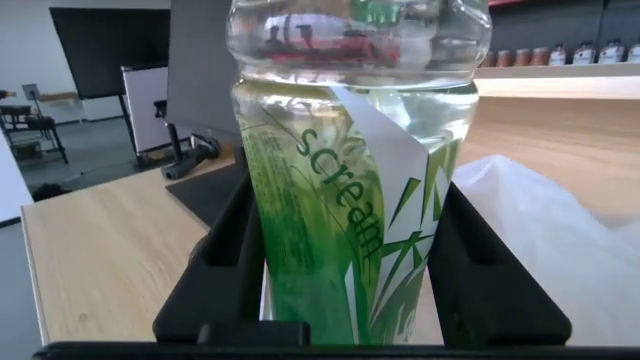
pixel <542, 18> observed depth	151 cm.
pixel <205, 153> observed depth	73 cm.
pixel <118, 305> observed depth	33 cm.
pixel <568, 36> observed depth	147 cm.
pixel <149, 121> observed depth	103 cm.
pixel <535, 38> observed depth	155 cm.
